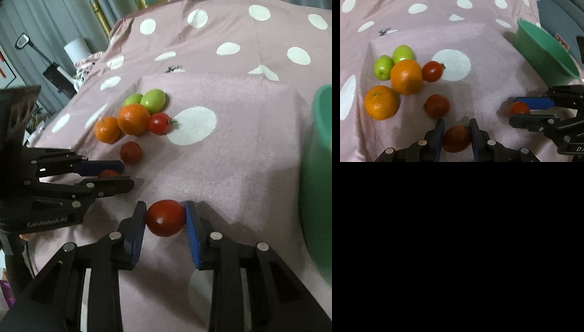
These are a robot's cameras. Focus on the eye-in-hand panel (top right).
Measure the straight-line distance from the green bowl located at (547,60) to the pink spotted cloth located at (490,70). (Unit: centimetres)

10.6

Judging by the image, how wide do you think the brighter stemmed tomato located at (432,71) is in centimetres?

2.9

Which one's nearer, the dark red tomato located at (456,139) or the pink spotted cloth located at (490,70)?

dark red tomato

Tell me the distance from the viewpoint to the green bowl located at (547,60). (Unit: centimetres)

13.7

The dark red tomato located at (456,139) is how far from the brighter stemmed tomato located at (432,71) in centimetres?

9.4

